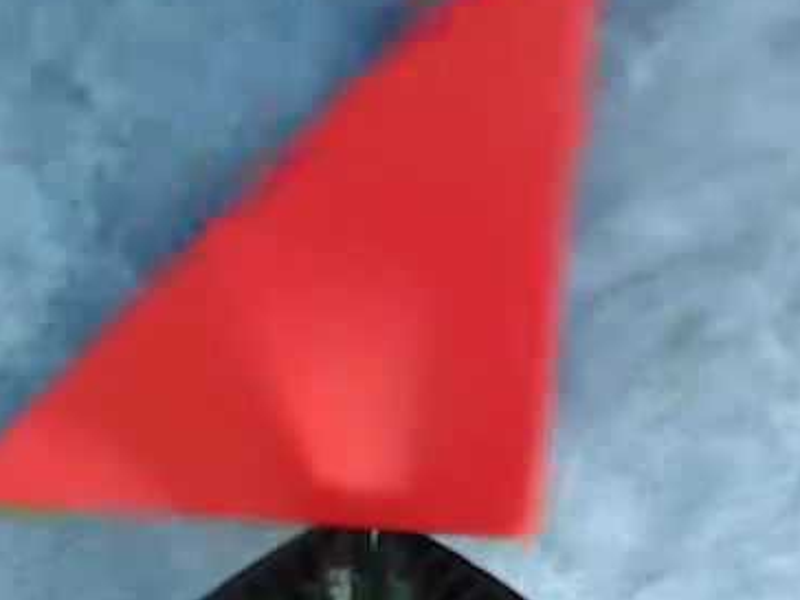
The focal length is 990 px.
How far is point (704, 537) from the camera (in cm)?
12.0
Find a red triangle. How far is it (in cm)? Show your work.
Position in the image: (337, 359)
Endpoints: (271, 172), (542, 448)
Size in pixels = sqrt((542 - 271)^2 + (448 - 172)^2) = 387 px
Actual size ≈ 4.1 cm
Depth = focal length * actual size / size in pixels = 990 * 4.1 / 387 = 10.5 cm
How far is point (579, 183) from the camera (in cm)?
9.7
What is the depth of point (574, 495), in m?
0.118
